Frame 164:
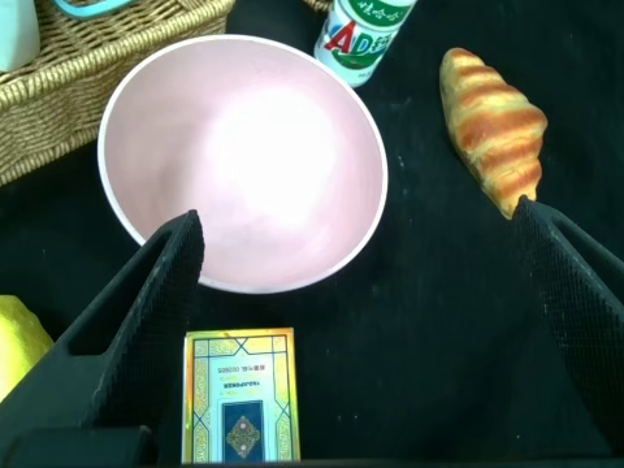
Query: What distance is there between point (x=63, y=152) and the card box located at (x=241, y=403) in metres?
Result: 0.183 m.
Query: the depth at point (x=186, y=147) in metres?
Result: 0.265 m.
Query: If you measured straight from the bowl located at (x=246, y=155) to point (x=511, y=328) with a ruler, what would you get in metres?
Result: 0.227 m.
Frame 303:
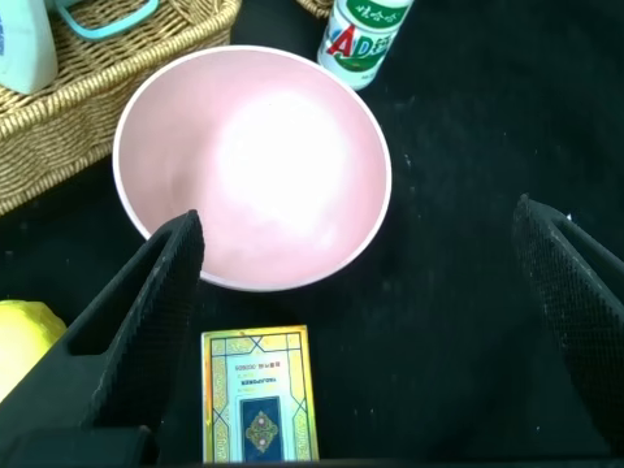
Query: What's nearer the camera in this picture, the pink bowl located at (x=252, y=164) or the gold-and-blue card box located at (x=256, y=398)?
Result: The gold-and-blue card box.
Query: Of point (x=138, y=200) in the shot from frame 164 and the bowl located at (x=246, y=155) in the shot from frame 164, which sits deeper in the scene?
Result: The bowl located at (x=246, y=155) in the shot from frame 164.
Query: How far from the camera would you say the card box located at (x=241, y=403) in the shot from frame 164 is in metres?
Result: 0.225 m.
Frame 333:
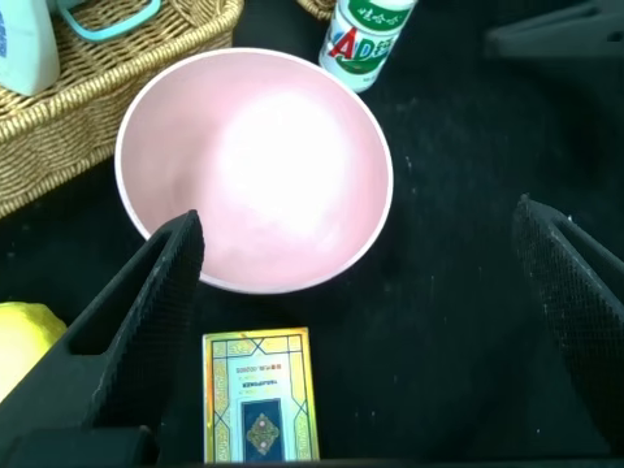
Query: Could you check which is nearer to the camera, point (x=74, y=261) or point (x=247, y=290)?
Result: Point (x=247, y=290).
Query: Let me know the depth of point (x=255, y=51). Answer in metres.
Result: 0.253 m.
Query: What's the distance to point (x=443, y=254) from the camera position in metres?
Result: 0.310 m.
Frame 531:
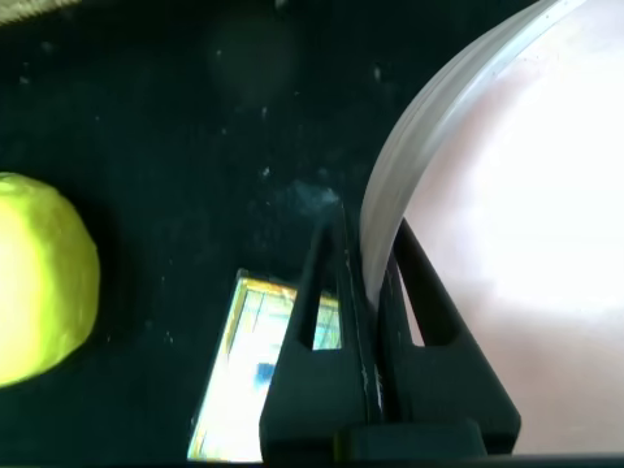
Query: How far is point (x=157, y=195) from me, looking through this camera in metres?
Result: 0.195 m.
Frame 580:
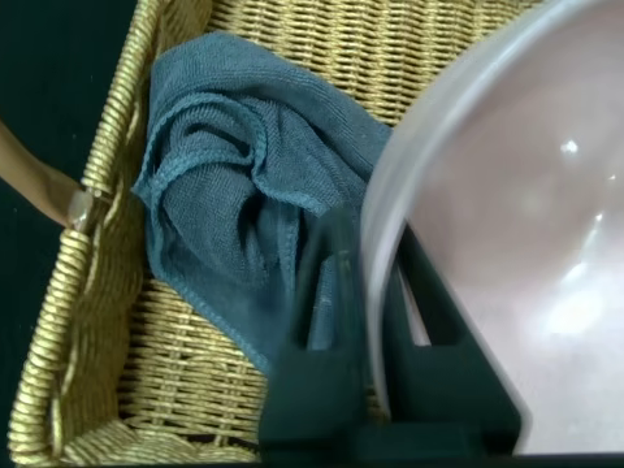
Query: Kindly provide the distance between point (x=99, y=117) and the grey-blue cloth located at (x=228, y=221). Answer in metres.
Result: 0.127 m.
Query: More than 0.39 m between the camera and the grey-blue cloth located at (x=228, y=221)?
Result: No.
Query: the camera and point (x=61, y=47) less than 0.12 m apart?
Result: No.
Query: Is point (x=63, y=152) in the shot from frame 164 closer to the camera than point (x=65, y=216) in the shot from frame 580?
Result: No.
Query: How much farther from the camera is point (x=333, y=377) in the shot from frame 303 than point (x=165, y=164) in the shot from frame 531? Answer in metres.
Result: 0.066 m.
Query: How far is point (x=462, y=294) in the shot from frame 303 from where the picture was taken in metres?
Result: 0.300 m.
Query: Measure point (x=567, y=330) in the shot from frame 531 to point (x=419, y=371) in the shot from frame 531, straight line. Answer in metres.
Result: 0.100 m.
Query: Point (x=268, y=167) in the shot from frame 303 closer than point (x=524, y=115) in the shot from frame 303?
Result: Yes.
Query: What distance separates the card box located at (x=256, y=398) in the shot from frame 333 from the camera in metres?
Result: 0.232 m.
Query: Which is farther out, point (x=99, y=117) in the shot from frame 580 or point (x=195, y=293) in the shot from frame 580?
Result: Point (x=99, y=117) in the shot from frame 580.
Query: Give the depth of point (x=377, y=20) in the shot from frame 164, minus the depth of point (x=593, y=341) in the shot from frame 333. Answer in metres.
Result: 0.198 m.
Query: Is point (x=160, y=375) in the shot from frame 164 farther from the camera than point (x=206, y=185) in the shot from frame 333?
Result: No.
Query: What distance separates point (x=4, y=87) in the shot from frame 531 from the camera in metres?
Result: 0.176 m.
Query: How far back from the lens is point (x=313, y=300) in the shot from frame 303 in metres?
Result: 0.275 m.
